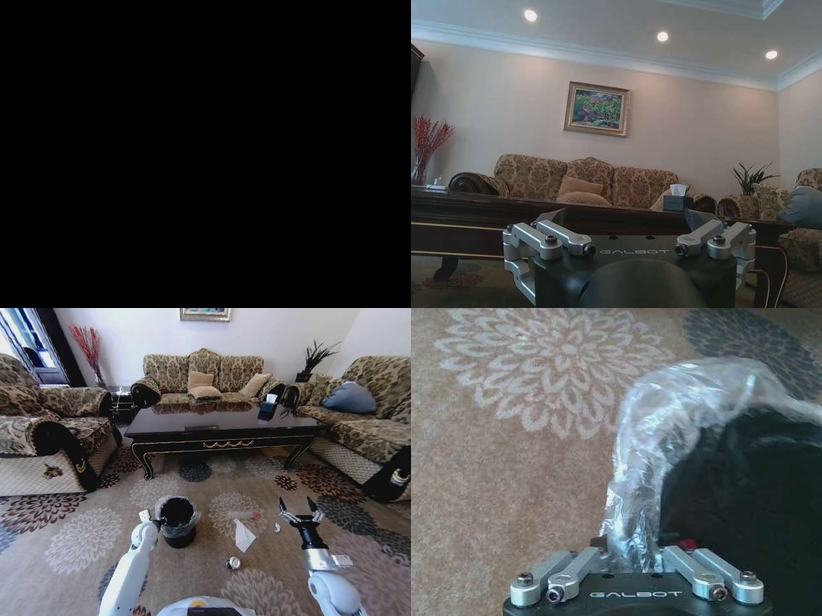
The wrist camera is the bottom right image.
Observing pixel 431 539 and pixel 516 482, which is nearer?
pixel 431 539

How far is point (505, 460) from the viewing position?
46.8 centimetres

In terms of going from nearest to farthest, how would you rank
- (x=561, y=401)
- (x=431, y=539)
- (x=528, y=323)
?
1. (x=431, y=539)
2. (x=561, y=401)
3. (x=528, y=323)

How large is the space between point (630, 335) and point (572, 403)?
0.861 feet

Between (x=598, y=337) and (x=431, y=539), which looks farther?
(x=598, y=337)

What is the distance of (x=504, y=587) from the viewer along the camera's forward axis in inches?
14.66

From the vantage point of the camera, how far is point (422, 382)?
0.507 metres

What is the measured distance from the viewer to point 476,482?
17.19 inches

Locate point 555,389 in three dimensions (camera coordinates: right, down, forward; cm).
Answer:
(-10.6, -12.6, 57.7)

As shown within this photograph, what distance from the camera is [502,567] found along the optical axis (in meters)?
0.385

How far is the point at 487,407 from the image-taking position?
0.514m

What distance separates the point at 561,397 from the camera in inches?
22.40

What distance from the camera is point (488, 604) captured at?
358 millimetres

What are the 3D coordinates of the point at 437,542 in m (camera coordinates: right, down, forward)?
(-0.208, 0.094, 0.380)

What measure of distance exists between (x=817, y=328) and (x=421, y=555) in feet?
3.814

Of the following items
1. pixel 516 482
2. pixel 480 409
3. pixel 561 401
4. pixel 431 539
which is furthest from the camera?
pixel 561 401

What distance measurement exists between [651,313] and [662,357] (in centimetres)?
16.4

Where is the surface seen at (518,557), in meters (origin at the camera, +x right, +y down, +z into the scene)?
(-0.117, 0.115, 0.395)

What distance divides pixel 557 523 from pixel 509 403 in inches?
8.65

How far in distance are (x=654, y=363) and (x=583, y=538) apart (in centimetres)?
42.0

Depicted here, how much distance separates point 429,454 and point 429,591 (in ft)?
0.601

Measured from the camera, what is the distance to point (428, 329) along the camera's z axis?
1.897 feet

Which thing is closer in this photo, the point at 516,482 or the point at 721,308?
the point at 516,482
